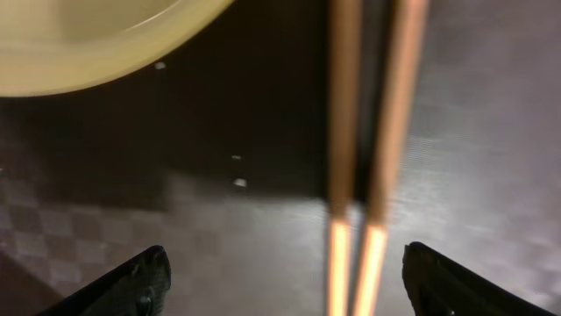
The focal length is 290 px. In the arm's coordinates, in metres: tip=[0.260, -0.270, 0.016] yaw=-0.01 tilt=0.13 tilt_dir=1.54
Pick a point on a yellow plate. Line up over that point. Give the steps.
Yellow plate: pixel (76, 43)
Going straight down, the gripper lands at: (280, 223)
Offset right in the image ≈ -0.065 m
Offset up in the image ≈ 0.067 m
Image right, in the arm's axes = (cos(yaw), sin(yaw)) = (cos(-0.01), sin(-0.01)) = (1.000, -0.010)
Image up, in the arm's axes = (-sin(yaw), cos(yaw)) = (0.010, 1.000)
Move = offset right · image right + offset up · image up = -0.065 · (1.000, -0.010) + 0.067 · (0.010, 1.000) = (-0.064, 0.068) m
Goal = tip + move = (0.260, -0.270) + (-0.064, 0.068) = (0.196, -0.202) m
Distance to move = √((-0.064)² + 0.068²) = 0.093 m
Lined up before moving (within 0.02 m)? 0.093 ≥ 0.02, so no
